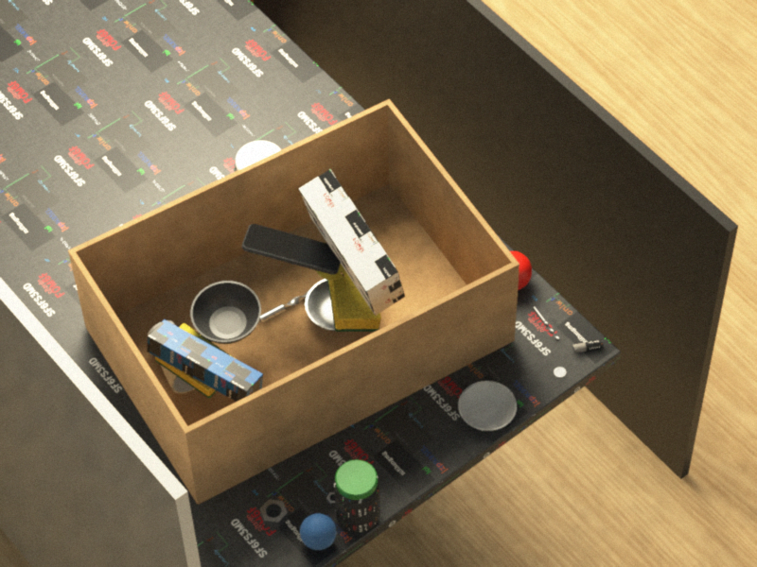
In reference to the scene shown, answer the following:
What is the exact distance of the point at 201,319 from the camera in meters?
3.539

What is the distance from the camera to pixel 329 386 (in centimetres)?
340.0

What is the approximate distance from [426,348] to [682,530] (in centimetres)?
91.3

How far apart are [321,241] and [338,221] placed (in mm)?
342

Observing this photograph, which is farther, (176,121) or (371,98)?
(371,98)

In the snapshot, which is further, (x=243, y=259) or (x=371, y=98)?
(x=371, y=98)

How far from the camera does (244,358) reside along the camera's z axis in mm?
3603

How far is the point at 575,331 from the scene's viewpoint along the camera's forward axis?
3.627 meters

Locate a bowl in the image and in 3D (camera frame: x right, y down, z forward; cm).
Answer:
[487,405], at (17.9, 20.0, 354.1)

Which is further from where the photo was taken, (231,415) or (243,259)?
(243,259)

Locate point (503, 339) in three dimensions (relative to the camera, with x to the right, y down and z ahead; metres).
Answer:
(0.208, 0.093, 3.596)

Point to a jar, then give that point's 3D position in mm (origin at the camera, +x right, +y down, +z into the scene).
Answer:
(357, 496), at (-33, 327, 3321)

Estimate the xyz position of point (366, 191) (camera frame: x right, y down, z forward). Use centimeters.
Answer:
(-2.1, -16.1, 378.8)

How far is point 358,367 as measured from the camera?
340.2cm

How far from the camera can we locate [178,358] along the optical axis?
3454 millimetres

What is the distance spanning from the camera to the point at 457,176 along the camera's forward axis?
168.39 inches

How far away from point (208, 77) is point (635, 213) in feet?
2.696

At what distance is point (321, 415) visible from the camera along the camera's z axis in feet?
11.323

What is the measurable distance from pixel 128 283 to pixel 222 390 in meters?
0.291
